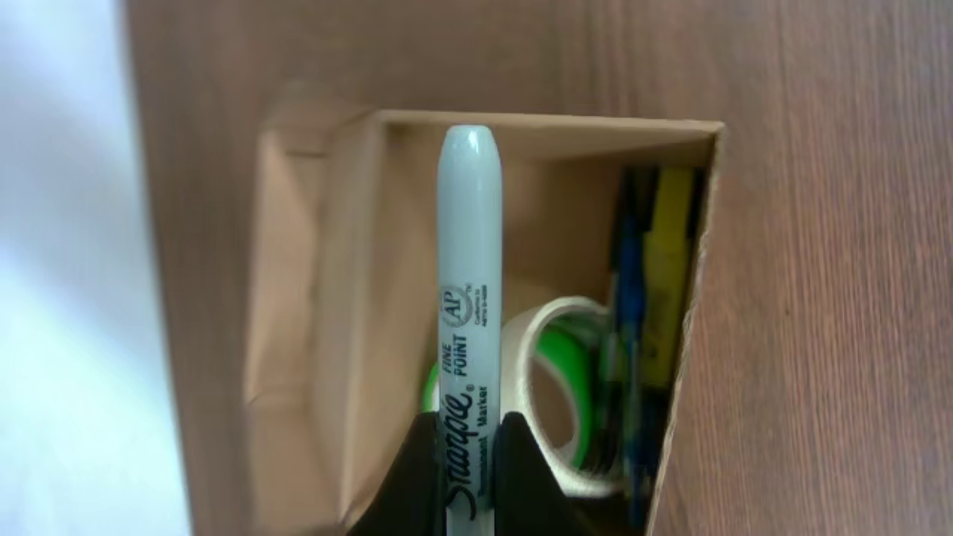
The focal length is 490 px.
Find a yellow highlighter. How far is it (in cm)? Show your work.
Position in the image: (666, 246)
Edge pixels: (645, 277), (685, 279)
Size in the image = √((685 - 645)² + (279 - 277)²) = 40 px
True size ≈ 1.8 cm
Depth = focal length · true size / size in the image = 490 · 1.8 / 40 = 22.1 cm
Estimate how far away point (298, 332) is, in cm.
33.6
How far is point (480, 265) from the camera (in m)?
0.081
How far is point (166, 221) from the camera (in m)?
0.414
